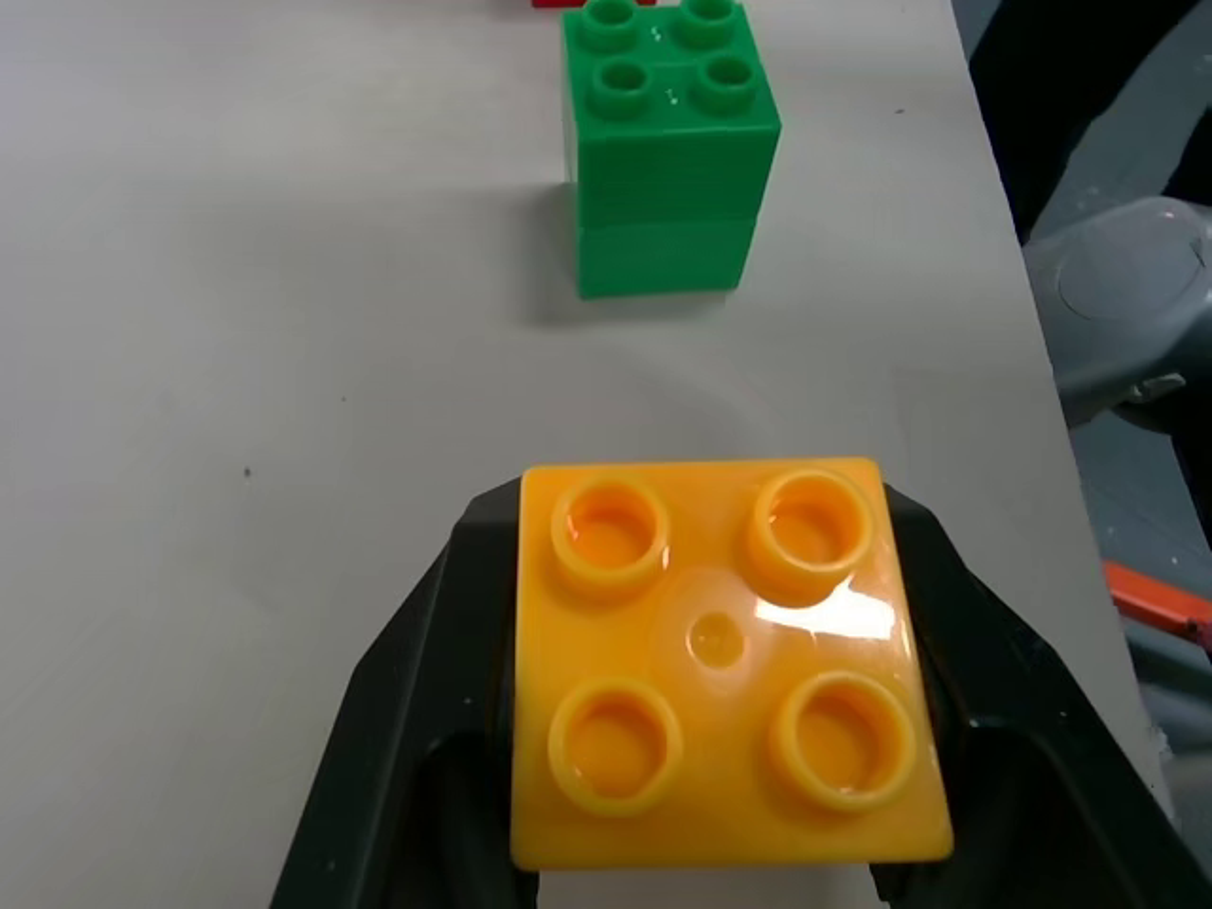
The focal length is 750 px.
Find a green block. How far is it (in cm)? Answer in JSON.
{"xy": [673, 142], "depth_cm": 11.4}
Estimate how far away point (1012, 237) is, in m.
0.151
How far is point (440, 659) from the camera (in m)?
0.064
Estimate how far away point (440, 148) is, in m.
0.158
